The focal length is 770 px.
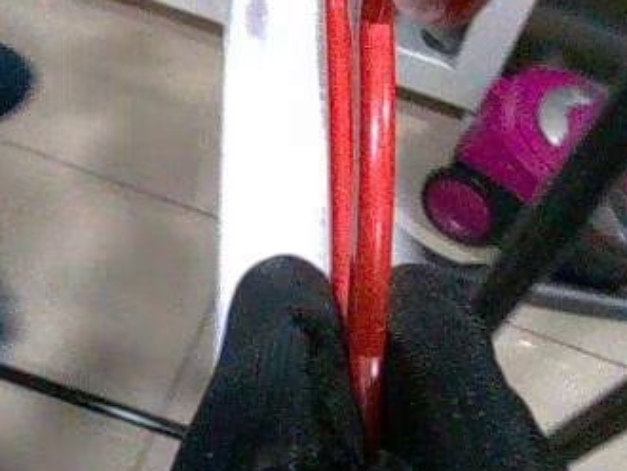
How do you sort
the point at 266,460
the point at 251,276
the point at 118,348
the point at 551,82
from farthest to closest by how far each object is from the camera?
the point at 551,82, the point at 118,348, the point at 251,276, the point at 266,460

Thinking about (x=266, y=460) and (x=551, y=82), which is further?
(x=551, y=82)

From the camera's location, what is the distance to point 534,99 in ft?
3.38

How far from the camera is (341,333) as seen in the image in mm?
75

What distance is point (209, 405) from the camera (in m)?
0.07

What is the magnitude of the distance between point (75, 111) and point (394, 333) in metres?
0.94

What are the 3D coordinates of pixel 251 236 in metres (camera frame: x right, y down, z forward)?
(-0.009, 0.000, 0.112)

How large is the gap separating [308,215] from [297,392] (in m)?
0.05

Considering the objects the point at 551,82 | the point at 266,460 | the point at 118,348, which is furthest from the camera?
the point at 551,82

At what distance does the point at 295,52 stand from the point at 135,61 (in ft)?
3.07

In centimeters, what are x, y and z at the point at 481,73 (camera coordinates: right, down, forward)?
(24.0, -23.3, 111.0)

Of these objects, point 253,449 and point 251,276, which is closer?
point 253,449

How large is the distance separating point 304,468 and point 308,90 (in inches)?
3.16

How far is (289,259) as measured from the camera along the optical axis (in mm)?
84

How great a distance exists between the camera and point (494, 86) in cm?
106.7

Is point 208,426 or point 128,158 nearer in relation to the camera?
point 208,426

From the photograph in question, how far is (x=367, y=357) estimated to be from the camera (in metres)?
0.08

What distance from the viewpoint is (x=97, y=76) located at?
0.99 meters

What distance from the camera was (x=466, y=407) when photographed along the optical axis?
6.6 centimetres

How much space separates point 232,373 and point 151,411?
727 millimetres

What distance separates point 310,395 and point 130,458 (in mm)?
717

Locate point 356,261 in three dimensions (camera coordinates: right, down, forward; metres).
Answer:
(0.004, 0.003, 0.079)

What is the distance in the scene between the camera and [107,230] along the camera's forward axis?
2.857ft
